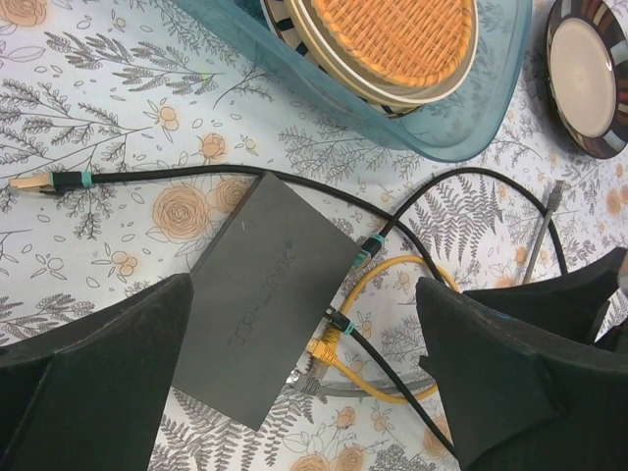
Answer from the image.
### Depth to pixel (31, 442), please.
6.5 cm.

### So how far away from us is pixel (599, 41) in this picture?
53.4 cm.

### Quick check: how far is pixel (497, 337) from pixel (476, 448)?
3.4 cm.

### Do you think pixel (148, 138) or pixel (476, 448) is closer to the camera?
Pixel (476, 448).

### I want to know how far pixel (497, 337) is from the camera.
8.8 cm.

### How far does pixel (285, 419) lie from the point of view of this shot?
30.6 cm.

### From where this photo was taken, how far away is pixel (321, 110)?
33.3 cm.

